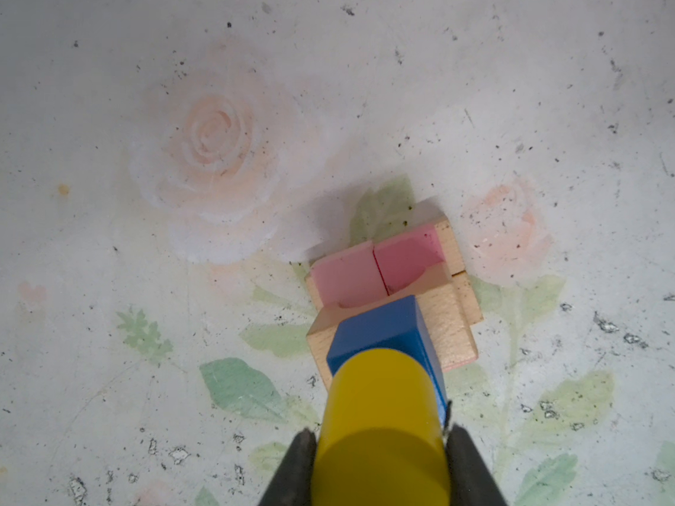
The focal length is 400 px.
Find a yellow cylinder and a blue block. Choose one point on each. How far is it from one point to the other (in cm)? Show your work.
Yellow cylinder: at (381, 479), depth ≈ 8.0 cm
Blue block: at (393, 326), depth ≈ 12.4 cm
Difference in the image plane ≈ 1.9 cm
Depth difference = 12.4 - 8.0 = 4.4 cm
Distance = √(difference in the image plane² + depth difference²) = √(1.9² + 4.4²) = 4.8 cm
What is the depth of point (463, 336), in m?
0.15
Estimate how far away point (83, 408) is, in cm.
22.9
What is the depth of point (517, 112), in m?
0.19
